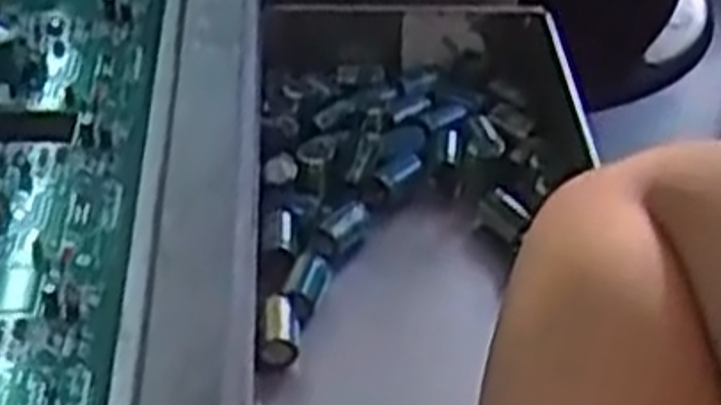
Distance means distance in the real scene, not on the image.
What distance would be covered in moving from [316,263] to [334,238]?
0.017 metres

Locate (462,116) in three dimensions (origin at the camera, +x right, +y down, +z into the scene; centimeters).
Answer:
(5.1, -4.4, 64.5)

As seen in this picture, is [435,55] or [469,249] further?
[435,55]

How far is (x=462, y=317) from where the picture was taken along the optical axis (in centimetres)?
58.6

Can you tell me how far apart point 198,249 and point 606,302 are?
0.651ft

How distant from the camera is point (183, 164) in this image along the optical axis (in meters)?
0.538

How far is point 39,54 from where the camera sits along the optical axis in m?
0.606

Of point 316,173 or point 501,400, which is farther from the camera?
point 316,173

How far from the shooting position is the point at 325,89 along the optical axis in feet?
2.192

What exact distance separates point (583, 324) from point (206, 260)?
0.616ft

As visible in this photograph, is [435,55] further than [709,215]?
Yes

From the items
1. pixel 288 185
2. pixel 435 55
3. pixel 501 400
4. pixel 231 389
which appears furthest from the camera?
pixel 435 55

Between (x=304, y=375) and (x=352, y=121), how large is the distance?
0.150m

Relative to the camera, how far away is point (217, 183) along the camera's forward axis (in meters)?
0.528

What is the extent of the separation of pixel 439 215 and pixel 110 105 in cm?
16.7

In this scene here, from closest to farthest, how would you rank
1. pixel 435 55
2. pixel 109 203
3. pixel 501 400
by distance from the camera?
pixel 501 400 < pixel 109 203 < pixel 435 55

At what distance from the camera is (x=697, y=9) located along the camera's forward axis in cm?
109.6

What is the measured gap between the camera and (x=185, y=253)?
49.5 cm

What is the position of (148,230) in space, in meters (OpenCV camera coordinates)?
(-0.088, 0.011, 0.512)

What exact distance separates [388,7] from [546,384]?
13.71 inches

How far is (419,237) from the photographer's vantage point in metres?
0.606

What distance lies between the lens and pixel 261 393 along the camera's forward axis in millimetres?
523

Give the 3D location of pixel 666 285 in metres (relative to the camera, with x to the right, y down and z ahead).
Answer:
(0.082, 0.022, 0.348)
